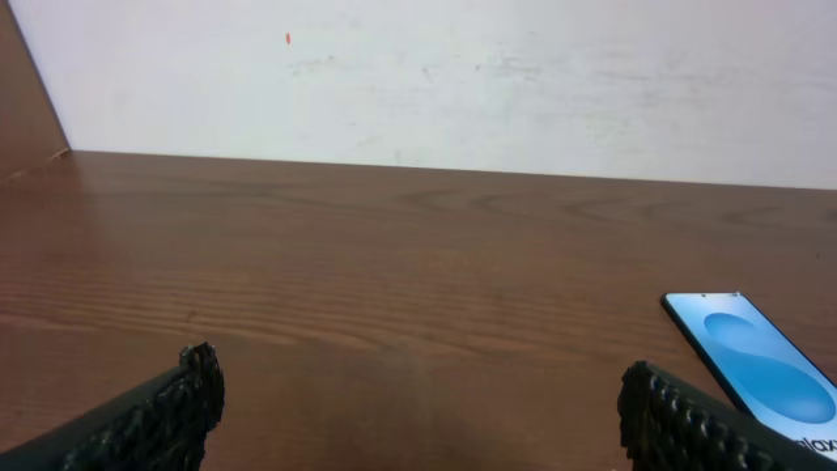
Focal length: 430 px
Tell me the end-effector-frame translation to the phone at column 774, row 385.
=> Right by 0.244 metres; down by 0.148 metres; forward by 0.145 metres.
